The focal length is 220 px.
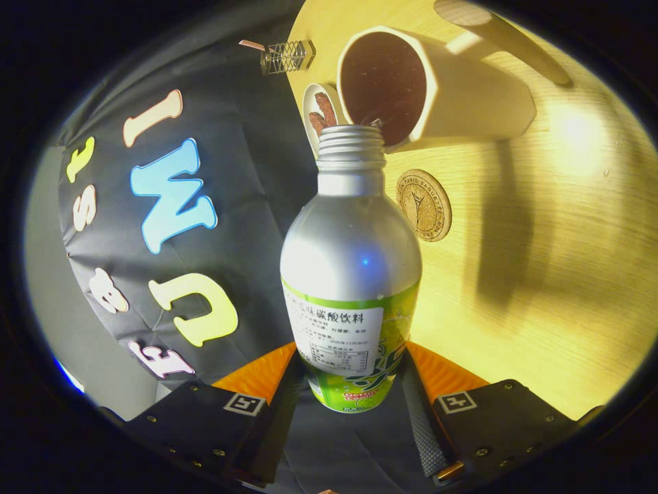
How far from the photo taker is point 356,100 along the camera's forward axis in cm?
10.2

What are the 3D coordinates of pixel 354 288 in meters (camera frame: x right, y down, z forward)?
(0.009, 0.016, 0.075)

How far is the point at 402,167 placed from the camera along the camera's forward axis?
0.747ft

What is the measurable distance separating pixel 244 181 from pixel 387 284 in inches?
26.82

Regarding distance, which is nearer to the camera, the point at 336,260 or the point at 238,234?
the point at 336,260

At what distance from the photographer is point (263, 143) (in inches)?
24.65

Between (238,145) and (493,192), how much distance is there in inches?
28.22

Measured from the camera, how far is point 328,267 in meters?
0.075

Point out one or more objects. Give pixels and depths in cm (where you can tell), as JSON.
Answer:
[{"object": "wooden table", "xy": [578, 261]}, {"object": "round cork coaster", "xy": [424, 204], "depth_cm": 21.7}, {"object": "cream cup", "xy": [441, 89]}, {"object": "pale rod", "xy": [500, 38]}, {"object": "silver aluminium bottle", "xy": [350, 261], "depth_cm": 7.4}]

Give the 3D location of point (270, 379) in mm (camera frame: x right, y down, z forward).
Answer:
(-32, 75, 92)

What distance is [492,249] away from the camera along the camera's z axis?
15.1 centimetres

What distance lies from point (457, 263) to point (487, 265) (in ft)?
0.137

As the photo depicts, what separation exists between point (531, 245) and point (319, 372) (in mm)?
167

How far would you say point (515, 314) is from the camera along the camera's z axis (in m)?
0.140

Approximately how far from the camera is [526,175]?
95 mm

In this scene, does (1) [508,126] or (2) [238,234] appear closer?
(1) [508,126]

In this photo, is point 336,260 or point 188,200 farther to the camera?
point 188,200

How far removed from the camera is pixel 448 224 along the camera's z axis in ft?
0.643
